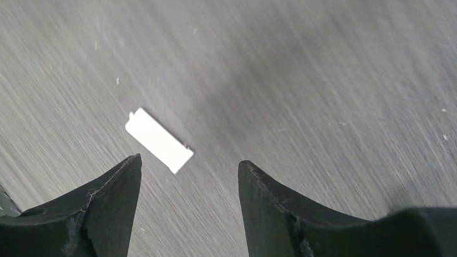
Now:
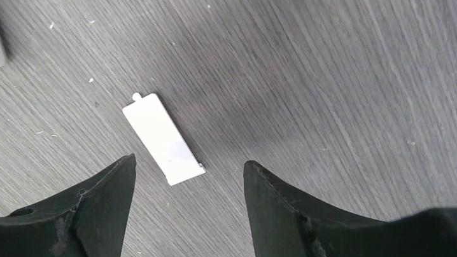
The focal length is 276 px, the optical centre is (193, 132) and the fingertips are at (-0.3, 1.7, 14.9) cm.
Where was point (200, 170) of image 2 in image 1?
[190, 152]
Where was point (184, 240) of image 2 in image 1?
[178, 214]
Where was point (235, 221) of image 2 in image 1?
[219, 195]
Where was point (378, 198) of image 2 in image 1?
[328, 172]
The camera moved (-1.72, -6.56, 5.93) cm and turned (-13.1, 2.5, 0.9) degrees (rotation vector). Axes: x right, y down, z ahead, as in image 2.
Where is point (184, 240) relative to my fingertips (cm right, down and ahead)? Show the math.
In image 1: (178, 214)
Lens distortion: small
With the camera's turn undone = (178, 214) rotated by (13.1, -2.5, -0.9) degrees = (167, 149)
Parallax in y = 149 − 240 = -91 px
Pixels from centre = 149 − 132 = 17 px
Depth = (focal length × move down − pixels from centre × move ahead) ÷ parallax = (276 × (-6.56) − 17 × 5.93) ÷ (-91) = (-1810.56 − 100.81) ÷ (-91) = -1911.37 ÷ (-91) = 21.0 cm
Right of the camera = (x − centre x) × depth ÷ focal length = (184 − 193) × 21.0 ÷ 276 = -0.7 cm
Down from the camera = (y − centre y) × depth ÷ focal length = (240 − 132) × 21.0 ÷ 276 = 8.2 cm
Offset = (right, down, depth) − fingertips = (-0.7, 8.2, 21.0) − (-0.3, 1.7, 14.9) = (-0.4, 6.5, 6.1) cm
Would closing now pinch that exact spot? no
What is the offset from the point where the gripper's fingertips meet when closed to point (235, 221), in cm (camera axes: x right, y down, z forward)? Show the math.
In image 1: (219, 195)
Lens distortion: small
With the camera's turn undone = (219, 195) rotated by (13.1, -2.5, -0.9) degrees = (207, 130)
Parallax in y = 130 − 221 = -91 px
Pixels from centre = 130 − 132 = -2 px
Depth = (focal length × move down − pixels from centre × move ahead) ÷ parallax = (276 × (-6.56) − (-2) × 5.93) ÷ (-91) = (-1810.56 − (-11.86)) ÷ (-91) = -1798.7 ÷ (-91) = 19.8 cm
Right of the camera = (x − centre x) × depth ÷ focal length = (235 − 193) × 19.8 ÷ 276 = 3.0 cm
Down from the camera = (y − centre y) × depth ÷ focal length = (221 − 132) × 19.8 ÷ 276 = 6.4 cm
Offset = (right, down, depth) − fingertips = (3.0, 6.4, 19.8) − (-0.3, 1.7, 14.9) = (3.3, 4.7, 4.9) cm
Would closing now pinch that exact spot? no
